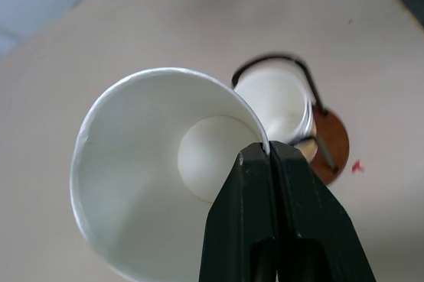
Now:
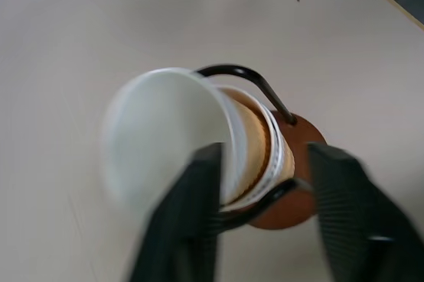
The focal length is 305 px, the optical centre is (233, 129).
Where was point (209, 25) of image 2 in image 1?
[269, 33]
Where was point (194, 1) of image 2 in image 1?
[261, 13]
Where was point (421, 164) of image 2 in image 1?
[415, 171]
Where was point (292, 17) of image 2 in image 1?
[337, 38]
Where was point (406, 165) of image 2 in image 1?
[403, 169]
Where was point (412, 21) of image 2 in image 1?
out of view
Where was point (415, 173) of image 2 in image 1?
[409, 176]
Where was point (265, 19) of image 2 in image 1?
[315, 36]
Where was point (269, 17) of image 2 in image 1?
[318, 35]
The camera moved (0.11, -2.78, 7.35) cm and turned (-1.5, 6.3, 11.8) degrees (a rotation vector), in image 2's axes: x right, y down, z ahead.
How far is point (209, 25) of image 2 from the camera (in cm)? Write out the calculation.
In image 1: (269, 33)
Lens distortion: small
Corrected for the turn = (269, 33) rotated by (1.5, -6.3, -11.8) degrees = (214, 23)
Parallax in x = 214 − 209 = 5 px, too small to triangulate
Depth by eye ≈ 32.1 cm
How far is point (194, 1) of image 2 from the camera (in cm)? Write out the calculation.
In image 1: (261, 13)
Lens distortion: small
Corrected for the turn = (261, 13) rotated by (1.5, -6.3, -11.8) degrees = (202, 4)
Parallax in x = 202 − 194 = 8 px, too small to triangulate
Depth by eye ≈ 33.5 cm
